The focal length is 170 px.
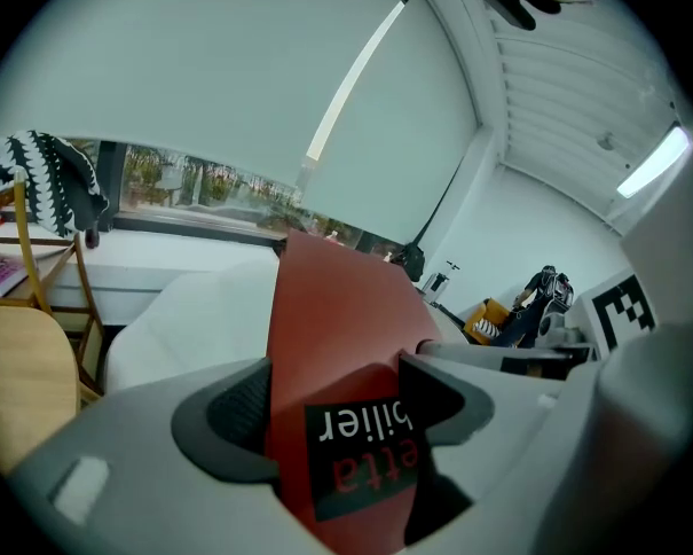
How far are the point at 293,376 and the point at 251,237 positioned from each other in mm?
957

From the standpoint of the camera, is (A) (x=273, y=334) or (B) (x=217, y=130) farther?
(B) (x=217, y=130)

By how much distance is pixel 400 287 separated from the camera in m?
0.18

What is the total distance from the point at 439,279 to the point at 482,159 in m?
1.75

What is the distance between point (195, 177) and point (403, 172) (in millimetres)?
1336

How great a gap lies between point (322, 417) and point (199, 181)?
961 millimetres

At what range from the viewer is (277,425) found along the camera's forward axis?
70 millimetres

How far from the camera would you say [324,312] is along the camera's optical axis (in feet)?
0.40

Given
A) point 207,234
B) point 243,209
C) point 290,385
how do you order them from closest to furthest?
point 290,385, point 207,234, point 243,209

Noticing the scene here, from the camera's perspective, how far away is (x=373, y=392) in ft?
0.33

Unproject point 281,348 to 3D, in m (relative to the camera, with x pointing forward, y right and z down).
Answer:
(0.098, -0.040, 0.044)

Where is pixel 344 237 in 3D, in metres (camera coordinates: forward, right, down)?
(1.439, -0.019, -0.337)

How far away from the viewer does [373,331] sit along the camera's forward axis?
0.417 feet

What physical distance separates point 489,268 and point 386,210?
2342mm

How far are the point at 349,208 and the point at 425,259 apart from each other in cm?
148.5

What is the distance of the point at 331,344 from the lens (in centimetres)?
11.0

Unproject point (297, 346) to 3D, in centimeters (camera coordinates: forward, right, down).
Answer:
(10.2, -3.1, 4.4)

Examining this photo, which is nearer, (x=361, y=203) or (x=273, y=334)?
(x=273, y=334)

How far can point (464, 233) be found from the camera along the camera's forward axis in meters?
2.57

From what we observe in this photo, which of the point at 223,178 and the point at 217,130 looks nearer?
the point at 217,130

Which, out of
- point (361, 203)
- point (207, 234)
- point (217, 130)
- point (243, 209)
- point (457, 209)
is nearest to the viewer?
point (217, 130)

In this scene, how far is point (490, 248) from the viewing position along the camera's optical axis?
2363 millimetres

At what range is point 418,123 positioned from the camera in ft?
3.09
